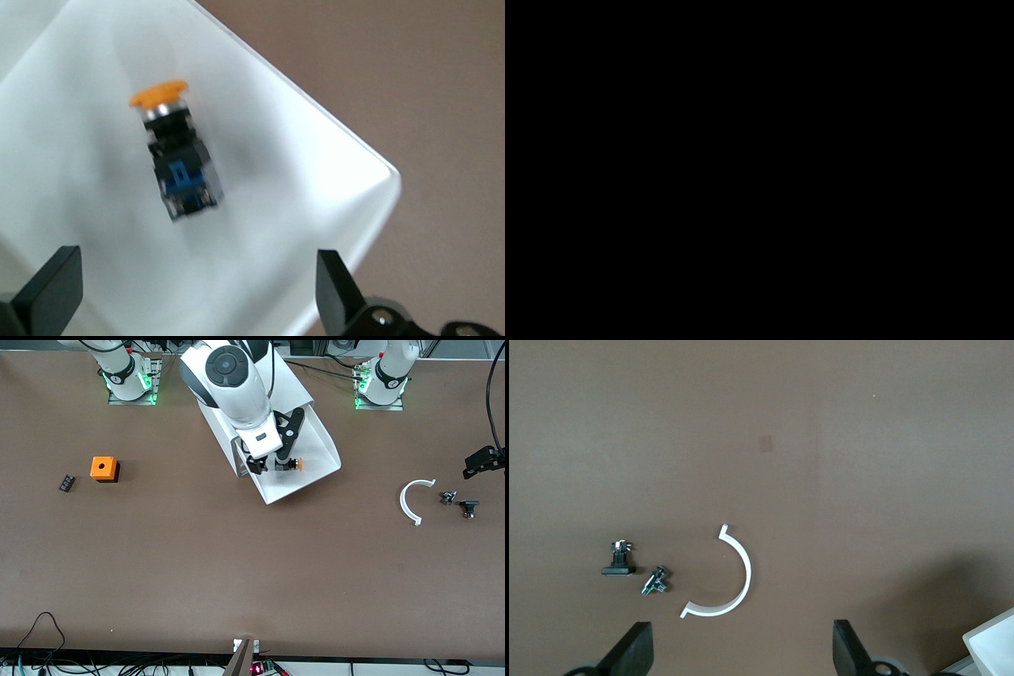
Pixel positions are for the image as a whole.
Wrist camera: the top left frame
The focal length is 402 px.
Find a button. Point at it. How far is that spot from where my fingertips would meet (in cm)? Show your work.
Where the fingertips would meet: at (202, 259), depth ≈ 16.4 cm
Button: at (176, 157), depth ≈ 23.5 cm
Forward = object depth − fingertip depth = 23.5 − 16.4 = 7.1 cm
Right of the fingertips ≈ -2.0 cm
Down from the fingertips ≈ -3.4 cm
Straight-line distance = √(forward² + right² + down²) = √(7.1² + (-2.0)² + (-3.4)²) = 8.1 cm
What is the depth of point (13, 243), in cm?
28.7
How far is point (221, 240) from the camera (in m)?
0.27
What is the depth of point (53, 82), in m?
0.29
